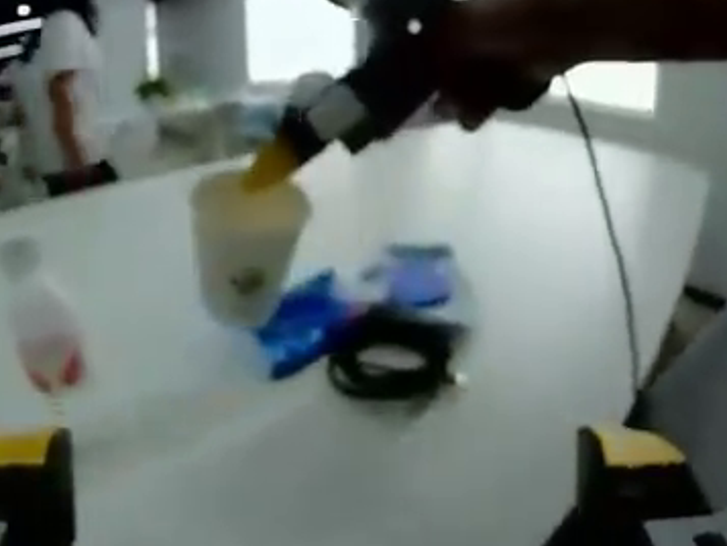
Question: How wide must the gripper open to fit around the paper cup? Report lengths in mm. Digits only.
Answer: 57

